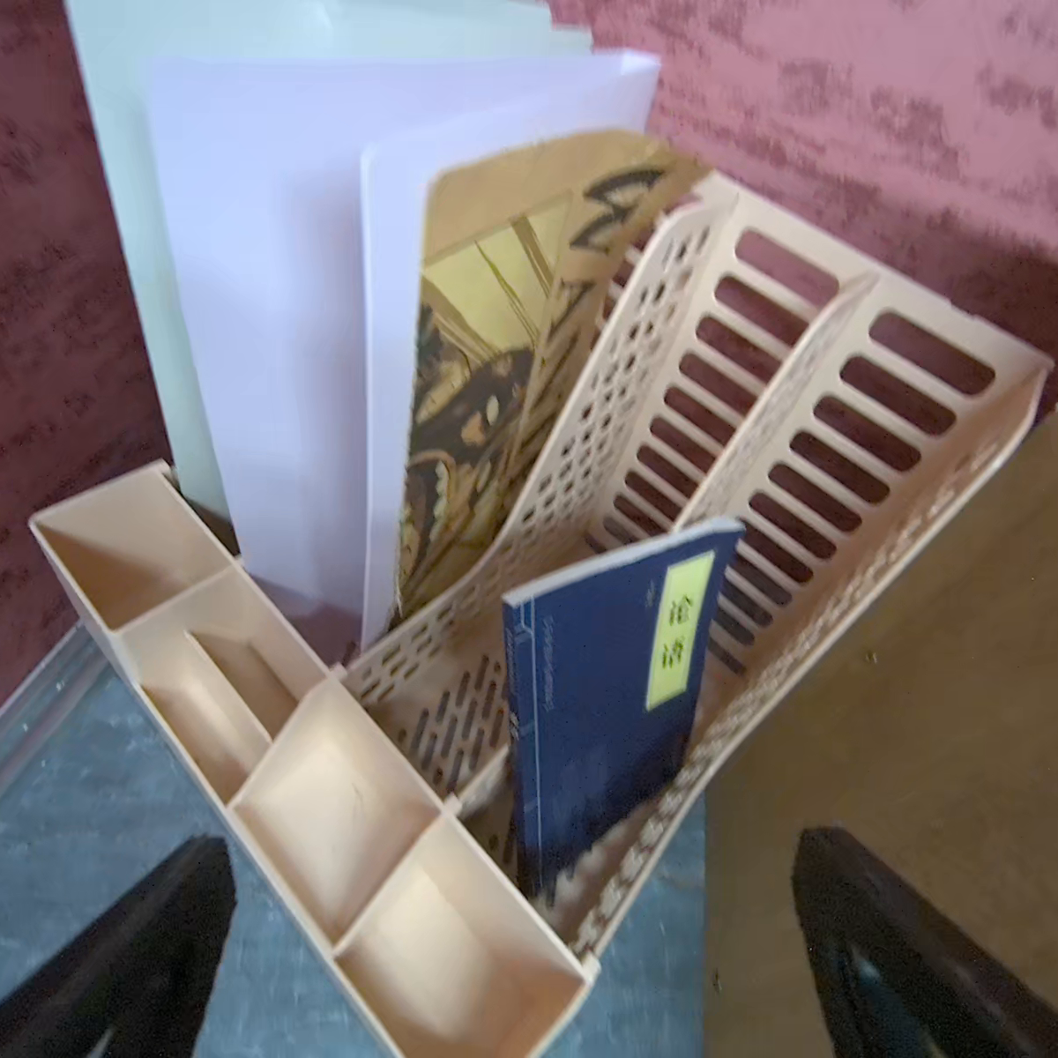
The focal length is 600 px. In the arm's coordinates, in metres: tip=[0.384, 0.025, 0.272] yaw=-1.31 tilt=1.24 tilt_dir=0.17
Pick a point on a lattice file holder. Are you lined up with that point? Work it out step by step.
Lattice file holder: at (718, 402)
Going straight down, the gripper lands at: (381, 1032)
Error right in the image ≈ 0.152 m
Error up in the image ≈ 0.279 m
Image right, in the arm's axes = (cos(yaw), sin(yaw)) = (cos(-1.31), sin(-1.31)) = (0.258, -0.966)
Image up, in the arm's axes = (-sin(yaw), cos(yaw)) = (0.966, 0.258)
Move = error right · image right + error up · image up = 0.152 · (0.258, -0.966) + 0.279 · (0.966, 0.258) = (0.309, -0.075) m
Goal = tip + move = (0.384, 0.025) + (0.309, -0.075) = (0.693, -0.050) m
Length of the move = √(0.309² + (-0.075)²) = 0.318 m
Lined up (within 0.02 m)? 0.318 ≥ 0.02, so no
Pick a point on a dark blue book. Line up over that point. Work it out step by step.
Dark blue book: at (606, 626)
Going straight down, the gripper lands at: (381, 1032)
Error right in the image ≈ 0.075 m
Error up in the image ≈ 0.132 m
Image right, in the arm's axes = (cos(yaw), sin(yaw)) = (cos(-1.31), sin(-1.31)) = (0.258, -0.966)
Image up, in the arm's axes = (-sin(yaw), cos(yaw)) = (0.966, 0.258)
Move = error right · image right + error up · image up = 0.075 · (0.258, -0.966) + 0.132 · (0.966, 0.258) = (0.147, -0.038) m
Goal = tip + move = (0.384, 0.025) + (0.147, -0.038) = (0.531, -0.013) m
Length of the move = √(0.147² + (-0.038)²) = 0.152 m
Lined up already (within 0.02 m)? 0.152 ≥ 0.02, so no
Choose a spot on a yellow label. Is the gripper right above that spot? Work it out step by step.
Yellow label: at (689, 575)
Going straight down, the gripper lands at: (381, 1032)
Error right in the image ≈ 0.116 m
Error up in the image ≈ 0.159 m
Image right, in the arm's axes = (cos(yaw), sin(yaw)) = (cos(-1.31), sin(-1.31)) = (0.258, -0.966)
Image up, in the arm's axes = (-sin(yaw), cos(yaw)) = (0.966, 0.258)
Move = error right · image right + error up · image up = 0.116 · (0.258, -0.966) + 0.159 · (0.966, 0.258) = (0.184, -0.071) m
Goal = tip + move = (0.384, 0.025) + (0.184, -0.071) = (0.568, -0.046) m
Length of the move = √(0.184² + (-0.071)²) = 0.197 m
Lined up (within 0.02 m)? 0.197 ≥ 0.02, so no
